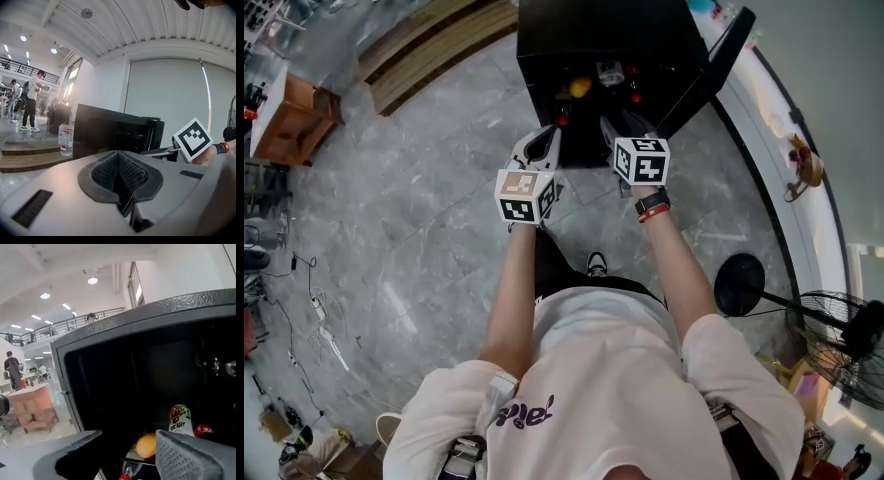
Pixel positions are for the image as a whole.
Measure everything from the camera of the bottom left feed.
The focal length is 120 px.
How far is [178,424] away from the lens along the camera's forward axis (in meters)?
0.316

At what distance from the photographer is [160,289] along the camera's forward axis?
2077mm

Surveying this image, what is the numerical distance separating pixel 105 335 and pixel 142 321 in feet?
0.204

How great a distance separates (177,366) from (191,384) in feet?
0.295

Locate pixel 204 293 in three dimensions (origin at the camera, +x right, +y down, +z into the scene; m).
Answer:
(0.104, -0.087, 0.117)

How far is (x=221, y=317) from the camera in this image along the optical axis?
0.113 meters

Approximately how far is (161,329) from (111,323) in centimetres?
7.4

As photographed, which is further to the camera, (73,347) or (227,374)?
(73,347)

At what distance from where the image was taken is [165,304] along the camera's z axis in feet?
0.462

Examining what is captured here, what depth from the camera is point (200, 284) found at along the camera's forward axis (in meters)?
1.028

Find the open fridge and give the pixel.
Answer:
(189, 326)

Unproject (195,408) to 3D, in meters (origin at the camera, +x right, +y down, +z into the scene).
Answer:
(0.316, 0.186, 0.407)

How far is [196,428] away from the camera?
0.296 metres

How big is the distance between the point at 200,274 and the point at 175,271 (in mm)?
581

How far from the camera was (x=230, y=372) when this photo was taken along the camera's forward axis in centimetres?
14.6

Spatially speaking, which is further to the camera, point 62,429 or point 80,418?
point 62,429

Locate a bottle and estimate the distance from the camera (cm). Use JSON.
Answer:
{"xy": [179, 418], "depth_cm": 34.5}

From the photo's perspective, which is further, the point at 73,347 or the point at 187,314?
the point at 73,347

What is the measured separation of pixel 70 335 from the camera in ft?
0.728
